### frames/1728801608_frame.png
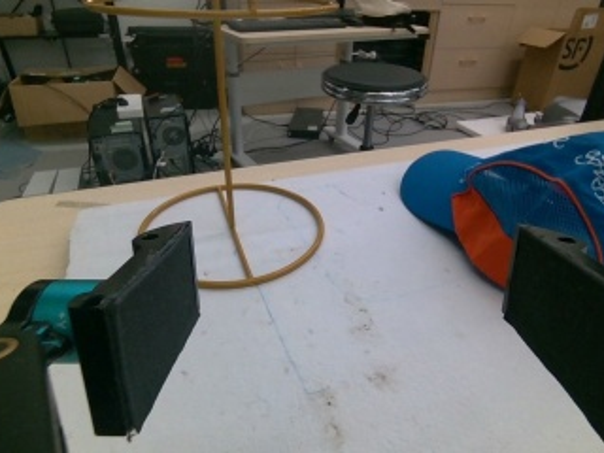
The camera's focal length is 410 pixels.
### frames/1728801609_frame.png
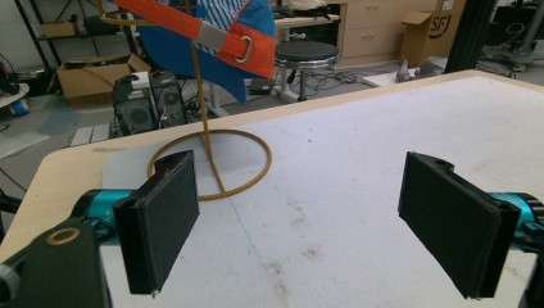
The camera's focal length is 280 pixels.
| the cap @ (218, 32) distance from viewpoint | 215 mm |
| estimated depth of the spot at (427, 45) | 2705 mm |
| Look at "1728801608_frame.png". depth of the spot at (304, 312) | 282 mm |
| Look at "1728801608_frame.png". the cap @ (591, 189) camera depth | 259 mm |
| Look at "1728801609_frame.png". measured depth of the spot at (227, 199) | 308 mm |
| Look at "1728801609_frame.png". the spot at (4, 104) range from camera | 1997 mm |
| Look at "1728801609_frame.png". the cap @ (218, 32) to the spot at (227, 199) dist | 172 mm |
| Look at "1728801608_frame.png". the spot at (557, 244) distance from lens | 85 mm |
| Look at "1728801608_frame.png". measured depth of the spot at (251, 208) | 398 mm |
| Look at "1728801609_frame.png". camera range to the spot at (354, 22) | 2759 mm |
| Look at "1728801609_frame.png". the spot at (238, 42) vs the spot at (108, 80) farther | The spot at (108, 80) |
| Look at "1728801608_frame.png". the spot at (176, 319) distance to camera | 89 mm |
